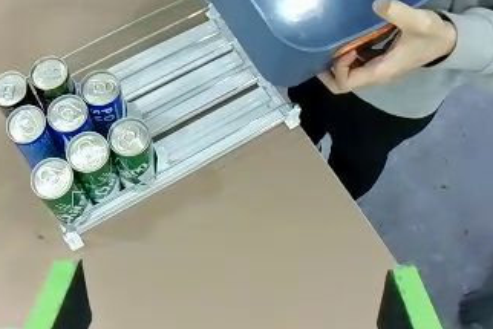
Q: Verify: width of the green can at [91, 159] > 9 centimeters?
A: no
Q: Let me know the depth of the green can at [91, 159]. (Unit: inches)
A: 25.0 inches, roughly.
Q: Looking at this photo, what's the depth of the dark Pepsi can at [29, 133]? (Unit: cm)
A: Estimated at 64.3 centimeters.
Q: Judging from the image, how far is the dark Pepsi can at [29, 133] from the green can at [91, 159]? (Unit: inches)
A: Roughly 3.4 inches.
